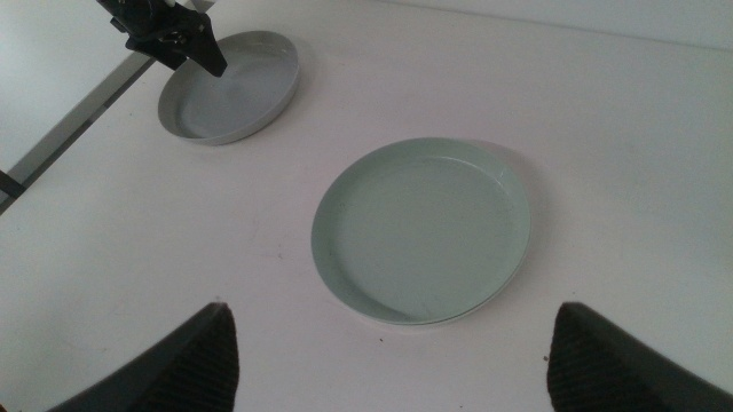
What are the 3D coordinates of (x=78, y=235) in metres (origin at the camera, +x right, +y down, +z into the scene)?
(-0.317, 0.033, 0.573)

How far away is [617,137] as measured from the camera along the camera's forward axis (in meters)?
0.459

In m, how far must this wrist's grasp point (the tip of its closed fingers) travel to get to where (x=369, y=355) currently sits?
0.301

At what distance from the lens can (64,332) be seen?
50.2cm

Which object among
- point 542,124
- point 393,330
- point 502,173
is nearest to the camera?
point 393,330

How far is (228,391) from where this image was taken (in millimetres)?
112

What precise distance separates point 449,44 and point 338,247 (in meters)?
0.281

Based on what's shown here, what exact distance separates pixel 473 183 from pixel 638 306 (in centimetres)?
16.3

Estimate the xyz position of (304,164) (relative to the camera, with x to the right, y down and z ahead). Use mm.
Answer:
(-66, -43, 543)

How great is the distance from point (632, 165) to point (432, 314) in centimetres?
21.3

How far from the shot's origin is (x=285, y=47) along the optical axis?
649mm

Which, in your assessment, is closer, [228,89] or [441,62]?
[441,62]

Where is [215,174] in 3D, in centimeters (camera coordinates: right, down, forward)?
(-16.6, -3.3, 57.0)

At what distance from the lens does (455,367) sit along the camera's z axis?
0.385m

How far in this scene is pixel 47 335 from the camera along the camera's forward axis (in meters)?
0.505

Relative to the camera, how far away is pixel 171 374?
0.085 metres

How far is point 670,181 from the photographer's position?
422 millimetres

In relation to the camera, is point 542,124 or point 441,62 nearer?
point 542,124

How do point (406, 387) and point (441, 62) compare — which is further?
point (441, 62)

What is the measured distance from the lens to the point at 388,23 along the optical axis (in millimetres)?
635

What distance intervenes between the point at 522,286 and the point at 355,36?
0.383 meters

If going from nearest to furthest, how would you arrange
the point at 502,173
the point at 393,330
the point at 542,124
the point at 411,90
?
the point at 393,330, the point at 502,173, the point at 542,124, the point at 411,90

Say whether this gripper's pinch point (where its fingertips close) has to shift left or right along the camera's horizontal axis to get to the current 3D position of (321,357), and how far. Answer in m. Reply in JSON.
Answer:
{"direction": "left", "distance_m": 0.043}

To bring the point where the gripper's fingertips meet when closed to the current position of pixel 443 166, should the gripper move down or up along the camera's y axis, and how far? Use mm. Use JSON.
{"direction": "up", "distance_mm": 68}

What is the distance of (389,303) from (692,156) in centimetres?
27.8

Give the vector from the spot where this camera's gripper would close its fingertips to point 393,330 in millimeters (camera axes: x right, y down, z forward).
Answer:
(14, 68, 295)

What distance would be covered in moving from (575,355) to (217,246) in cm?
44.8
